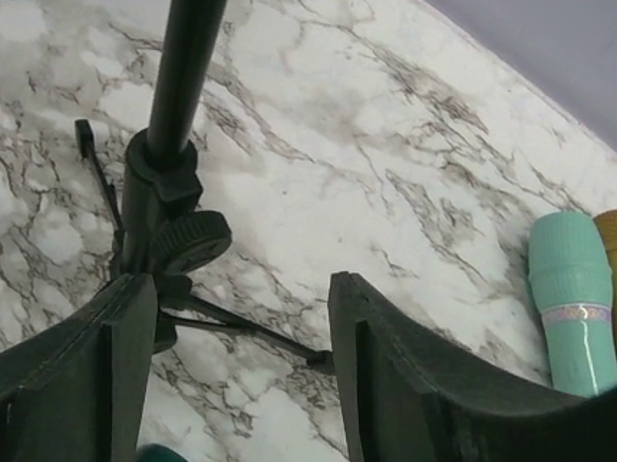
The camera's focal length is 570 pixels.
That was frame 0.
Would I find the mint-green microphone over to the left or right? right
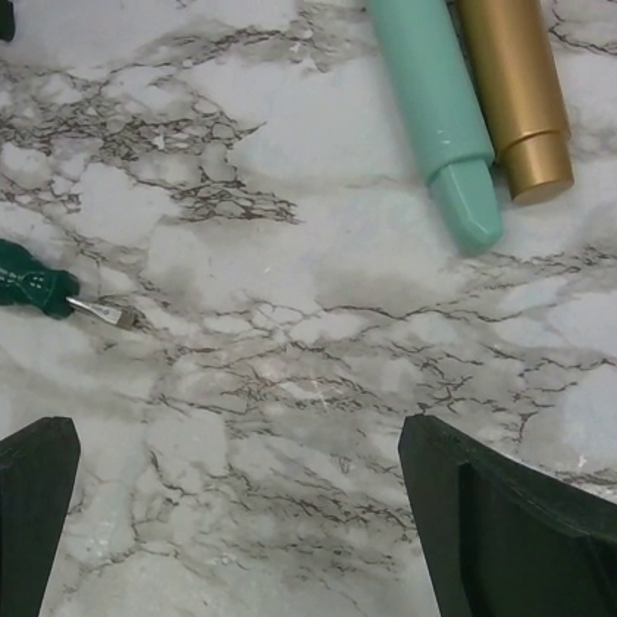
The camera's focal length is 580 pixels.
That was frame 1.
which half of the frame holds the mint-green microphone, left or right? right
